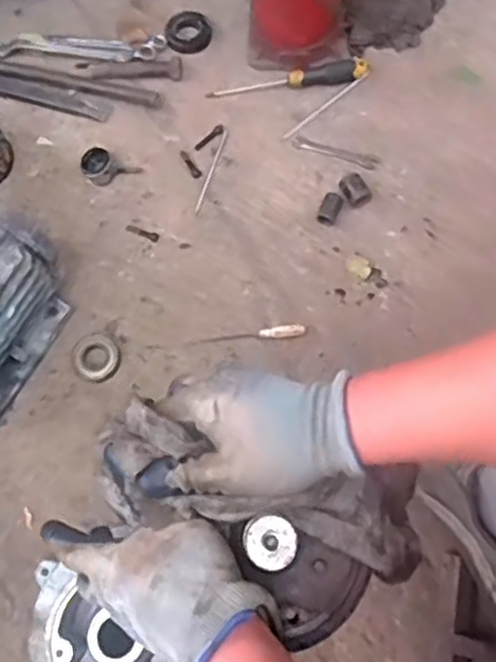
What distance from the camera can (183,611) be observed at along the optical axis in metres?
0.42

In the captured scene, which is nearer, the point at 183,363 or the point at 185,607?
the point at 185,607

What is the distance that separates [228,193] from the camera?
0.94 meters

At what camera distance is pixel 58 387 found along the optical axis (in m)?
0.87

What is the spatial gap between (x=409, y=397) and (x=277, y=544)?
11.5cm

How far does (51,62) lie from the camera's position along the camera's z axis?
1017mm

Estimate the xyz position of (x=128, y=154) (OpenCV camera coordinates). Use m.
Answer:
(-0.170, -0.252, 0.972)

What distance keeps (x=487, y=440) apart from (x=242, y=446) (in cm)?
14.4

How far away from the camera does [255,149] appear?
0.97 m

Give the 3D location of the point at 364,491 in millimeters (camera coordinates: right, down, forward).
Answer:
(82, 112, 501)

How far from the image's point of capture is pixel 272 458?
44.0 centimetres

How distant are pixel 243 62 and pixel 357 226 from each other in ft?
1.04

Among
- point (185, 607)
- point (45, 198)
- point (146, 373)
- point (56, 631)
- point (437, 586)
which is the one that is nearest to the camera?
point (185, 607)

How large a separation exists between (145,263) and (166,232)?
51 millimetres

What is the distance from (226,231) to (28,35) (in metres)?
0.45

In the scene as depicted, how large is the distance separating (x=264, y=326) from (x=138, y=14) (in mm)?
562

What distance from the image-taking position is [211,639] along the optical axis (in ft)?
1.30

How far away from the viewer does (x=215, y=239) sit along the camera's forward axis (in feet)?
3.02

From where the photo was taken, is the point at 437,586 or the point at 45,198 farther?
the point at 45,198

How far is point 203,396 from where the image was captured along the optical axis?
18.09 inches

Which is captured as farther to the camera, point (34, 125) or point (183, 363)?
point (34, 125)

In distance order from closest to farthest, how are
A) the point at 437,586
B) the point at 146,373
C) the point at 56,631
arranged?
the point at 56,631 < the point at 437,586 < the point at 146,373

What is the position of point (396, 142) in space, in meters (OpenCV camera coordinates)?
(0.206, -0.262, 0.966)
